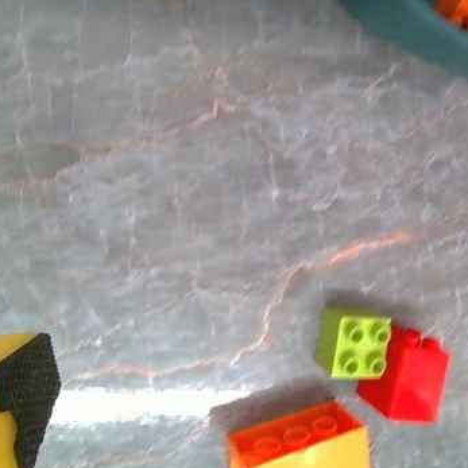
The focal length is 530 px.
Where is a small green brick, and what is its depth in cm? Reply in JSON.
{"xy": [355, 336], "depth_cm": 27.2}
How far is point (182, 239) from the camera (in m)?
0.25
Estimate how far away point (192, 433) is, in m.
0.26
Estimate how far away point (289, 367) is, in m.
0.28
